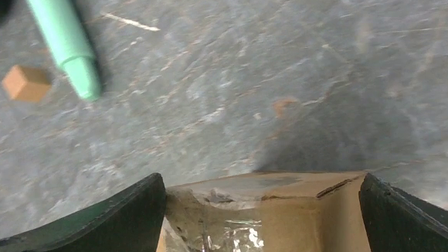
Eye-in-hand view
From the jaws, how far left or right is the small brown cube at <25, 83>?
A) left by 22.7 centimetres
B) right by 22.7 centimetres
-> A
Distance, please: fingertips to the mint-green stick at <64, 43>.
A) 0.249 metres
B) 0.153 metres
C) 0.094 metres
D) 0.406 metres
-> A
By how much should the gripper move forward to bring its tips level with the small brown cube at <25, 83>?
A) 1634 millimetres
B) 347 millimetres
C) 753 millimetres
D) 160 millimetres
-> D
